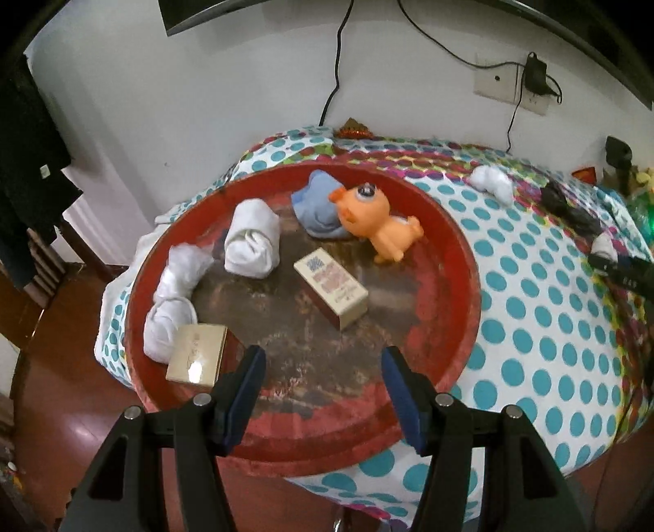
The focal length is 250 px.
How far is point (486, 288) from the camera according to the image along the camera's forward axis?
7.89 inches

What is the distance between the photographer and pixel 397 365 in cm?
9.7

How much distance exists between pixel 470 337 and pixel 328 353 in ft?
0.34

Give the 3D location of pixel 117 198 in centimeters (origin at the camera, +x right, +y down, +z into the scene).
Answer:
(-77.3, -31.8, 67.0)

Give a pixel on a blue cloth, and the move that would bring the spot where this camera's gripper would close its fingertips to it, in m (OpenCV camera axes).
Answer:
(317, 209), offset (-0.005, -0.107, 0.109)

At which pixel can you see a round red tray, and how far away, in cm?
(462,287), 17.8 cm

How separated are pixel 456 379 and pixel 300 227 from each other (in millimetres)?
218

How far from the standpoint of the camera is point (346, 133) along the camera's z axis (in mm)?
404

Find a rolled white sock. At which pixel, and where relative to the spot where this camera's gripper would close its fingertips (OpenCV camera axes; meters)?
[251, 242], offset (-0.061, -0.070, 0.079)

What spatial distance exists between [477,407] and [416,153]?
1.245 ft

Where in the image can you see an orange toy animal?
[376, 221]

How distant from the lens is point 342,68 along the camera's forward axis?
32.1 cm

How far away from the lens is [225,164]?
20.90 inches

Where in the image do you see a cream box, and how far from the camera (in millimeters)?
(331, 287), 188 millimeters

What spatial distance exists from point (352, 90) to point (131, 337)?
48.9 centimetres

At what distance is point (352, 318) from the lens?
193mm

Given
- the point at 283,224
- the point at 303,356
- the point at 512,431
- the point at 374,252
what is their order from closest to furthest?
the point at 512,431 < the point at 303,356 < the point at 374,252 < the point at 283,224

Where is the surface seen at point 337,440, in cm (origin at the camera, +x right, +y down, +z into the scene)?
(1.0, 10.6, 14.4)

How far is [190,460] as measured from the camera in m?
0.05

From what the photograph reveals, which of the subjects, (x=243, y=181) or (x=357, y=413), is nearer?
(x=357, y=413)

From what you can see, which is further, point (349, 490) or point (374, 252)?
point (374, 252)

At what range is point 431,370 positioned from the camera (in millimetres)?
163

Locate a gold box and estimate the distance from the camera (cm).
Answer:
(196, 358), 14.8 cm
